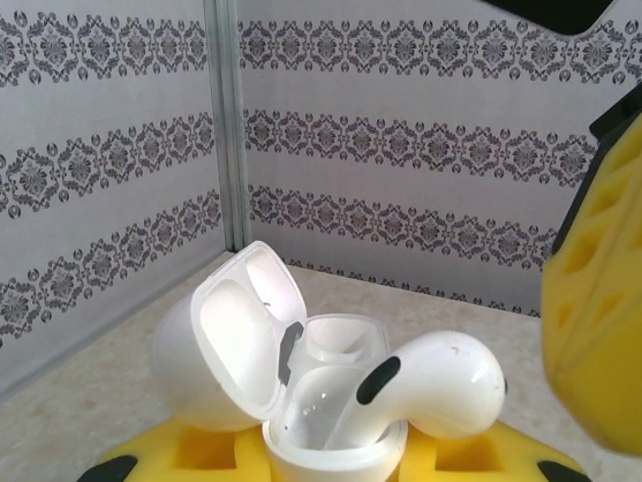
Measure pixel (429, 428) to the white charging case at (316, 472), straight line. 1.7 cm.
Measure pixel (85, 95) to pixel (341, 129), straight line. 35.4 cm.
Measure pixel (309, 174) to pixel (73, 77), straight line. 36.4 cm.
